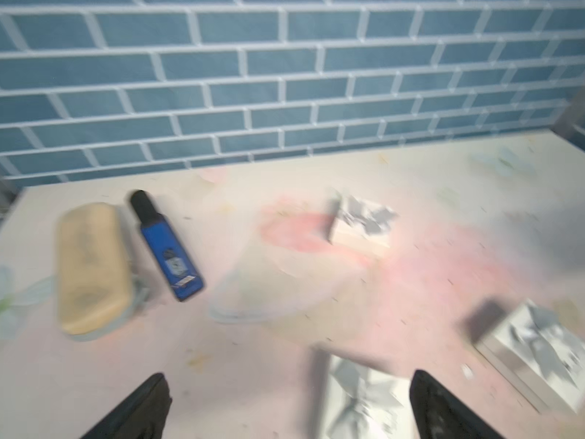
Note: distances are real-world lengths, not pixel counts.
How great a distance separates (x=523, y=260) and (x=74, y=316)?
1.816 ft

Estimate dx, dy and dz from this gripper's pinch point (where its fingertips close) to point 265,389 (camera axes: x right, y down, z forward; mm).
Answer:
(-25, 99, 140)

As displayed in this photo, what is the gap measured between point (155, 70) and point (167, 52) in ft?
0.093

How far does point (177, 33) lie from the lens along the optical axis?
1.078ft

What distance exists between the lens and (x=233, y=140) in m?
0.446

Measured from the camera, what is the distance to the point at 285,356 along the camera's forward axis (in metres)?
0.252

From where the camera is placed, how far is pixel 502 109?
0.563 metres

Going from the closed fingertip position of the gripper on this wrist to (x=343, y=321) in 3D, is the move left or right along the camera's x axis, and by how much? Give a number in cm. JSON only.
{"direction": "right", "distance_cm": 6.1}

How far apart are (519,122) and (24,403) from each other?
0.944 meters

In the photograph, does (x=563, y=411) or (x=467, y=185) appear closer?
(x=563, y=411)

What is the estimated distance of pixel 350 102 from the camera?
471mm

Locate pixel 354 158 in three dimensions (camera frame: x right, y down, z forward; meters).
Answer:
(0.123, -0.112, 0.502)

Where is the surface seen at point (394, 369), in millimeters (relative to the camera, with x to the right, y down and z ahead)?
(107, 147, 249)

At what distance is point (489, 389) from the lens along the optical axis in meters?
0.243

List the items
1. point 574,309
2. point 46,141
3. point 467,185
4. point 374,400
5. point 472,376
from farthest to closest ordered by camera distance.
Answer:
point 467,185
point 46,141
point 574,309
point 472,376
point 374,400

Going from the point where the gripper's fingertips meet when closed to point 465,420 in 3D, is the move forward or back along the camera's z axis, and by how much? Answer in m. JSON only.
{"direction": "back", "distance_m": 0.027}

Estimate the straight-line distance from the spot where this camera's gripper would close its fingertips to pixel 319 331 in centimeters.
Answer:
19.3

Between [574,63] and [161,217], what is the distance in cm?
82.0

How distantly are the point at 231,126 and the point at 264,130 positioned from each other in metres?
0.057

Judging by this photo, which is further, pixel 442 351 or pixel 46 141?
pixel 46 141

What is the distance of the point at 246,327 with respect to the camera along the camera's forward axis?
270 mm

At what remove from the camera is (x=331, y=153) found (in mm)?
531

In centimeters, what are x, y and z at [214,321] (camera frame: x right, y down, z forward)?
(-8.9, 10.9, 27.2)

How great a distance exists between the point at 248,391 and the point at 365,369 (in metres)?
0.114

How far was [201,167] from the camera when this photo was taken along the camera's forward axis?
18.05 inches

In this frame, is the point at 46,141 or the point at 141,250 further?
the point at 46,141

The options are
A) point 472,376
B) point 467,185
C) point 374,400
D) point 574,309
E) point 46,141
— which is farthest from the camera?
point 467,185
